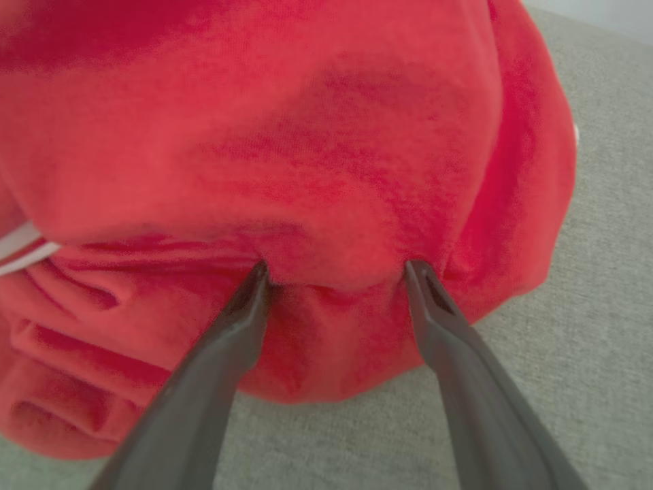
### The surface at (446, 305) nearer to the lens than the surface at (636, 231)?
yes

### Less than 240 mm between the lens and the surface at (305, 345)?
yes

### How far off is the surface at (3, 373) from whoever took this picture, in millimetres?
90 mm

